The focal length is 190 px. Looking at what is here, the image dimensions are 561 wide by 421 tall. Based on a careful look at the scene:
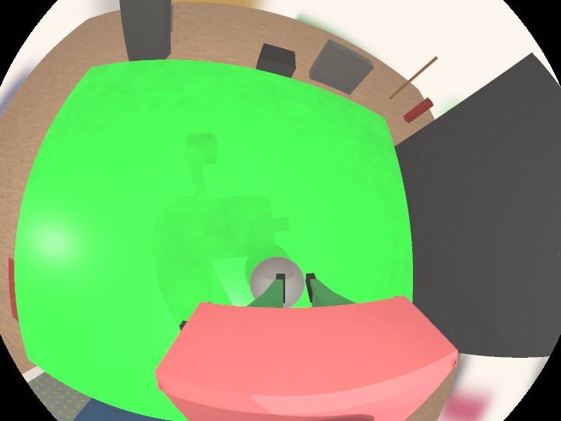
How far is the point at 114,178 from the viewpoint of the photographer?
0.679 ft

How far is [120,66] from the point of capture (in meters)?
0.24

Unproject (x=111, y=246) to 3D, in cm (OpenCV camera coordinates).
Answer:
(-23.1, 5.0, 18.6)

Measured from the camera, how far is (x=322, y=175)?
0.33m

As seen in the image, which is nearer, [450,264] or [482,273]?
[482,273]

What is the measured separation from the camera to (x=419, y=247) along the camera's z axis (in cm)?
48.9

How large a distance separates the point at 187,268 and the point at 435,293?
0.63 metres

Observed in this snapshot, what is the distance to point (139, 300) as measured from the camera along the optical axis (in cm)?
18.4

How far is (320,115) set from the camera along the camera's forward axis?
36.9cm

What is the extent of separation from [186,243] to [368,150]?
40.7 cm

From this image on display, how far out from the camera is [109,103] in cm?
22.1

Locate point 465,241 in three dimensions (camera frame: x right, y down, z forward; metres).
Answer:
(0.498, 0.083, 0.336)

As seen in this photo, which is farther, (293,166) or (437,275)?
(437,275)

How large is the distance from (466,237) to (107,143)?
81.8 cm

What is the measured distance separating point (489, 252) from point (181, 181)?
0.68m

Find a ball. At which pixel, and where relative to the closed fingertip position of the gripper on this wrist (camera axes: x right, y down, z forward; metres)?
(268, 275), offset (-0.025, 0.014, 0.046)

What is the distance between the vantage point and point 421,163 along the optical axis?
50.1 centimetres

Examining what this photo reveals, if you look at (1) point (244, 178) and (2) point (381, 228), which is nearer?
(1) point (244, 178)
